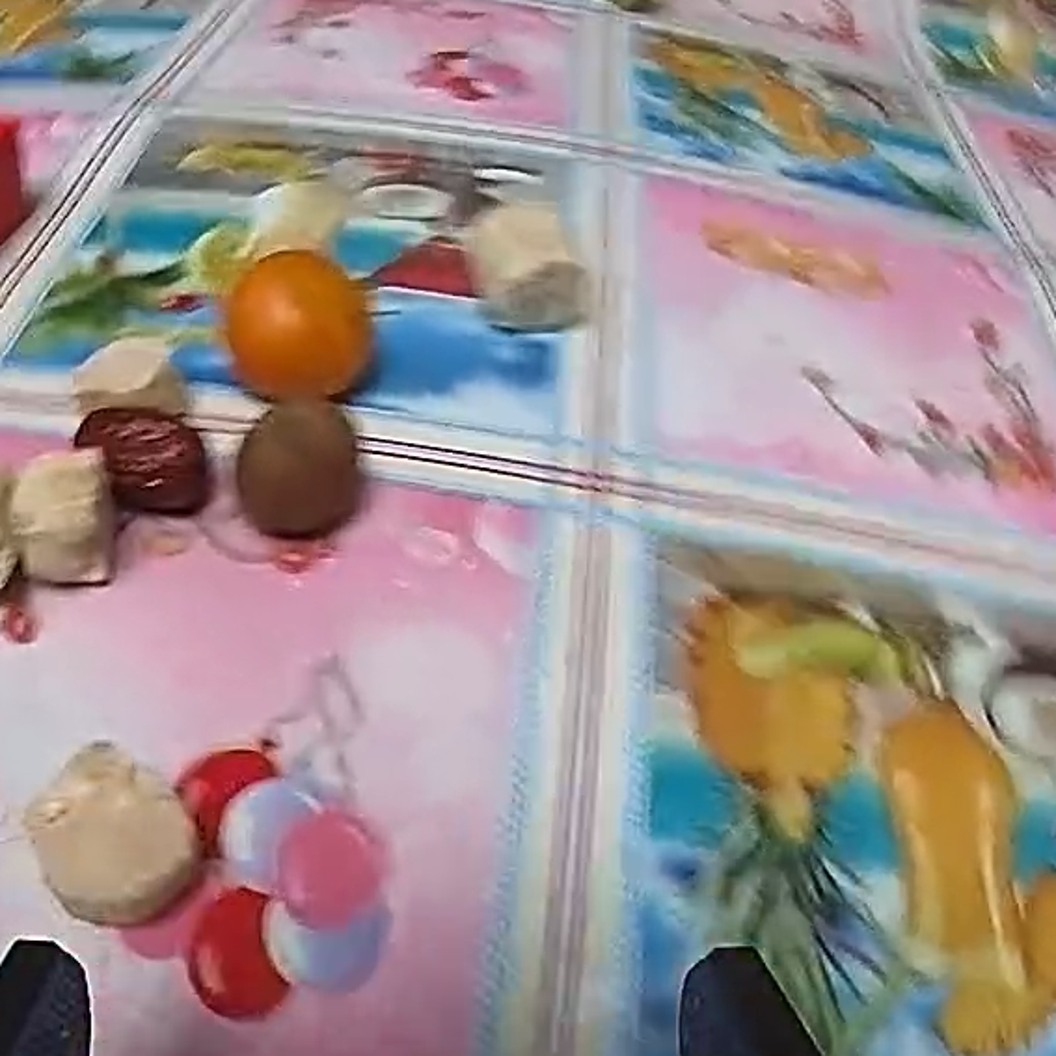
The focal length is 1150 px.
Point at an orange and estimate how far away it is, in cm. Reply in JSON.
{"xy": [291, 311], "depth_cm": 22.1}
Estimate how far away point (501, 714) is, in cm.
19.1
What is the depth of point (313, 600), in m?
0.204
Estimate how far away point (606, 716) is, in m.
0.191
